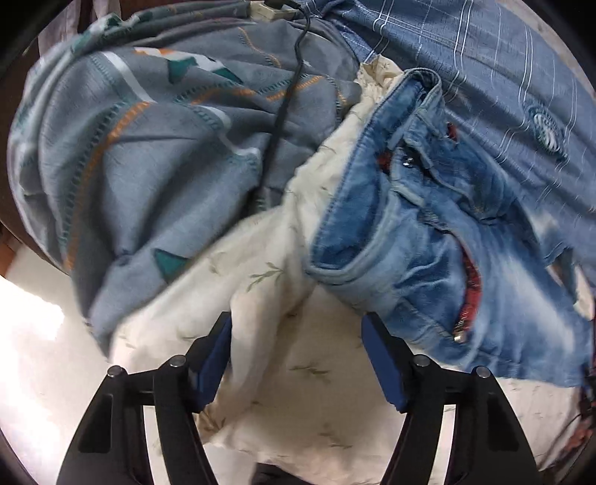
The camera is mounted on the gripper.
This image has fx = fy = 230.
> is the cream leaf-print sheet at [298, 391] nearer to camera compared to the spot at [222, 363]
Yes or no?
no
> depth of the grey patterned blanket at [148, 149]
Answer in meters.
0.092
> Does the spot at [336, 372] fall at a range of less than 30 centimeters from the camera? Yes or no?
yes
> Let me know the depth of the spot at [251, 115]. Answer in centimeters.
13.9
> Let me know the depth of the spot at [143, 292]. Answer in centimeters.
10.4
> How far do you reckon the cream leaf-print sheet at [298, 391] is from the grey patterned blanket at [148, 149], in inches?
6.5
